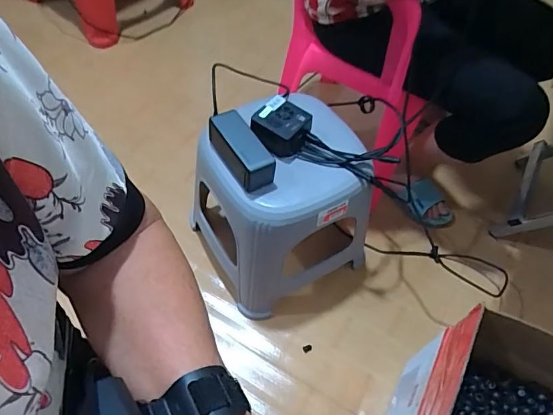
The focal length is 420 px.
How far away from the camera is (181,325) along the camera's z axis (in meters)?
0.279

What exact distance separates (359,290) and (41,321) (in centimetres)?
73.6

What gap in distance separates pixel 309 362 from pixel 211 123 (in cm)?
47.8

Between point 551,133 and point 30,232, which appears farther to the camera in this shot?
point 551,133

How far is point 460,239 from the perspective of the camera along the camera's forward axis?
97.9 cm

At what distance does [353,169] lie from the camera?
69.9 centimetres

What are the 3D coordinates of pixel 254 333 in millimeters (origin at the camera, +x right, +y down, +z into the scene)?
(-44, 252, 829)

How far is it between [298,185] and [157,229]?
0.373 m

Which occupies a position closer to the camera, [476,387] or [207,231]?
[476,387]

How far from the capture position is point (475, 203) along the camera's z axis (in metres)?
1.030

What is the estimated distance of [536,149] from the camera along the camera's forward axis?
3.458ft

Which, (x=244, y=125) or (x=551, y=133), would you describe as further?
(x=551, y=133)

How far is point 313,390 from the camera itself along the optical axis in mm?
775

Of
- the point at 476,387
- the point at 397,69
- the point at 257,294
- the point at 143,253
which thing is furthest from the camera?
the point at 257,294

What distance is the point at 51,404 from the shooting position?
279mm

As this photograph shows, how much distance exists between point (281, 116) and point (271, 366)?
0.466 m

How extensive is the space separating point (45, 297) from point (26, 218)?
0.175 feet

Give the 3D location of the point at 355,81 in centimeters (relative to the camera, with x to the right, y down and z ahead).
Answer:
(14.8, -23.2, 80.0)

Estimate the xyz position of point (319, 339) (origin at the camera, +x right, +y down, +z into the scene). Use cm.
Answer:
(8.6, 26.2, 82.3)

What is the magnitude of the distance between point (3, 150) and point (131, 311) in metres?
0.135

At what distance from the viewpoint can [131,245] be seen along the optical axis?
29.9 cm

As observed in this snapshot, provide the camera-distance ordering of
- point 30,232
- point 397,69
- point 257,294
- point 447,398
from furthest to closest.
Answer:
1. point 257,294
2. point 397,69
3. point 447,398
4. point 30,232

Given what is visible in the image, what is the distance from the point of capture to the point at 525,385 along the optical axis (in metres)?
0.627
